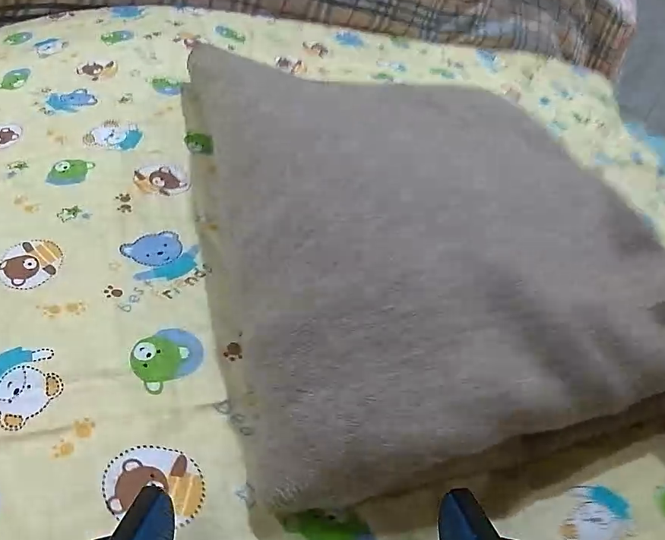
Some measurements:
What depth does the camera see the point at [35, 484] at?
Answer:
It's 11.0 cm away.
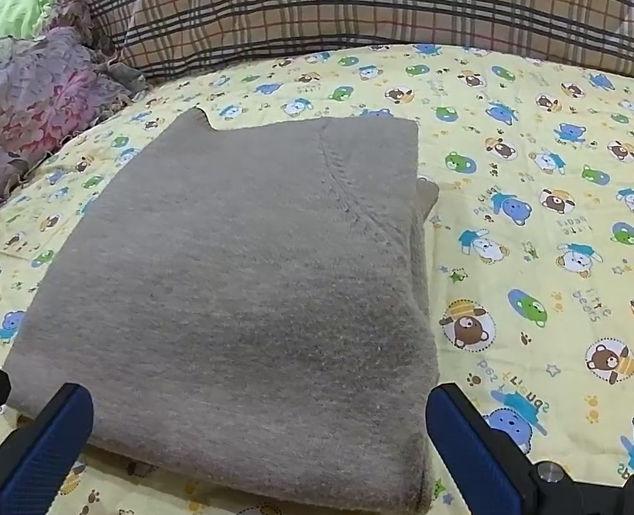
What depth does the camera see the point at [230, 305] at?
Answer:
It's 16.3 cm away.
